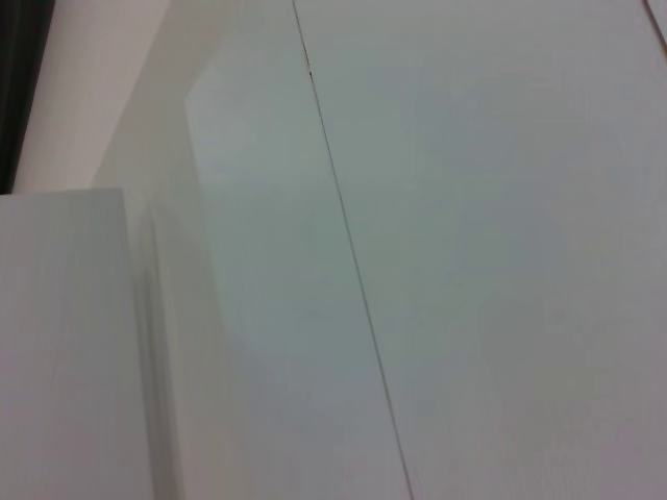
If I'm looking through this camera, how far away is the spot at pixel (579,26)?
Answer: Somewhere near 44.6 centimetres.
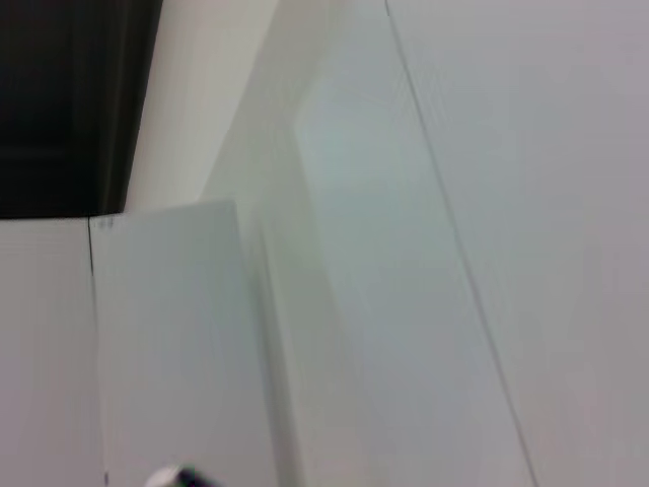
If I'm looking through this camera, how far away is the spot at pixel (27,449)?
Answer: Somewhere near 131.4 centimetres.
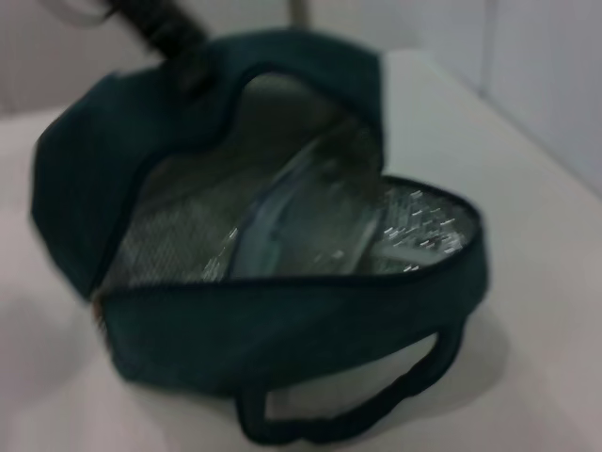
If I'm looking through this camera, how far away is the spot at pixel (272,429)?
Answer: Somewhere near 35.2 centimetres.
